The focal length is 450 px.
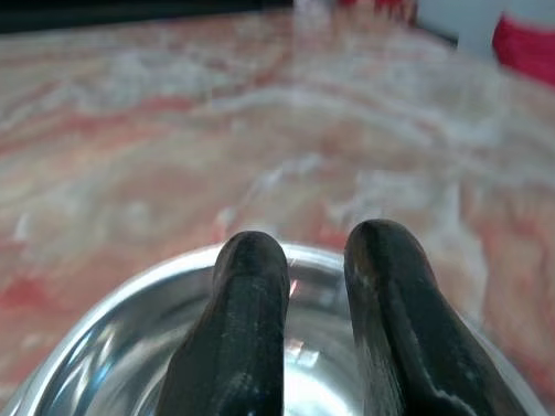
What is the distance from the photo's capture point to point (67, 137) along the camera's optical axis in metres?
0.410

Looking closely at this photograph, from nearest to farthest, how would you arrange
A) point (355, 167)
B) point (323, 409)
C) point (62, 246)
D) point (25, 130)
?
point (323, 409) → point (62, 246) → point (355, 167) → point (25, 130)

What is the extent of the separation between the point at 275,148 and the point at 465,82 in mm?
273

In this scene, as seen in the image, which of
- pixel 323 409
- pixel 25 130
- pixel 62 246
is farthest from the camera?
pixel 25 130

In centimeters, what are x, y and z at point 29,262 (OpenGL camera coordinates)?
(-15.0, -3.3, -27.2)

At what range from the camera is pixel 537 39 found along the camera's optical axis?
89.4cm

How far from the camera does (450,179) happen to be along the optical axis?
343 millimetres

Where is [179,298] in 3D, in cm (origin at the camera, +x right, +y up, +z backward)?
(-3.9, -3.6, -17.7)

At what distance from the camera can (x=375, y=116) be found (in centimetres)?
43.9

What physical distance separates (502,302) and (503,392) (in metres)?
0.202

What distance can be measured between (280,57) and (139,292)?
0.478 m

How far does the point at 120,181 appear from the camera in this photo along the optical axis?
34.6cm

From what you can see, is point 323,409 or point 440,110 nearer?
point 323,409

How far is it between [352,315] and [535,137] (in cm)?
38.3

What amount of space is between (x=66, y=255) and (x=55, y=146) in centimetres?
15.8

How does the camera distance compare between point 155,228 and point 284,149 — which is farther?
point 284,149

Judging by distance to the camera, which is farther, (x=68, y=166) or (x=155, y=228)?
(x=68, y=166)

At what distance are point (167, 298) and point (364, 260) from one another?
0.357 ft

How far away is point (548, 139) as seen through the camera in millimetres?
399

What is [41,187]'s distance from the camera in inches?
13.46

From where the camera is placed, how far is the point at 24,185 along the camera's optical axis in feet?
1.128

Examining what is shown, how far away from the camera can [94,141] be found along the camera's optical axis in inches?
15.86

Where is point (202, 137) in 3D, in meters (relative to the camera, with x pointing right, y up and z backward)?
(-0.067, 0.063, -0.405)
